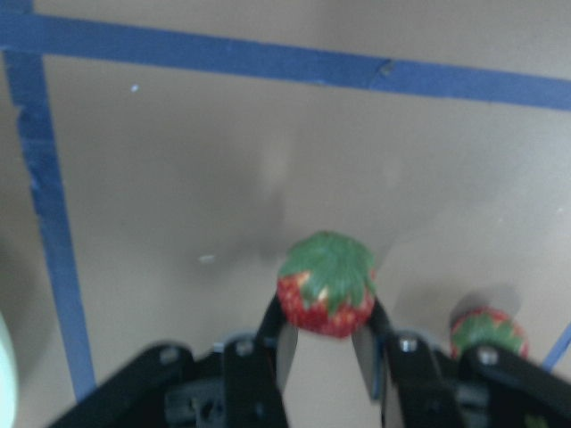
Depth to the spot at pixel (x=204, y=289), please. (Unit: cm) Number only. -> 16.2
Depth to the spot at pixel (x=251, y=361), please. (Unit: cm) Number only. -> 9.9
Depth to the spot at pixel (x=472, y=407), please. (Unit: cm) Number only. -> 9.2
Depth to the spot at pixel (x=242, y=242), please. (Unit: cm) Number only. -> 15.2
Depth to the spot at pixel (x=144, y=387), please. (Unit: cm) Number only. -> 9.2
